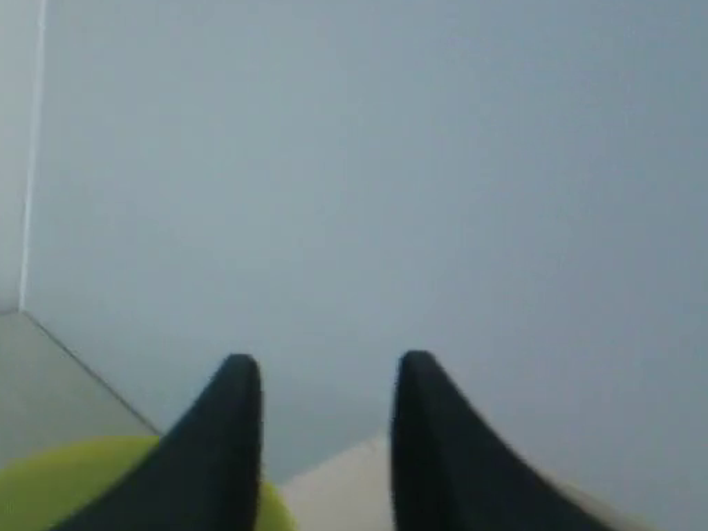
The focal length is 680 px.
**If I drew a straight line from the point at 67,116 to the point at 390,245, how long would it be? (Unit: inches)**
14.7 in

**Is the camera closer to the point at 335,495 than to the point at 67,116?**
yes

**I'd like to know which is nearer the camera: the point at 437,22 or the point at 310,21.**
the point at 437,22

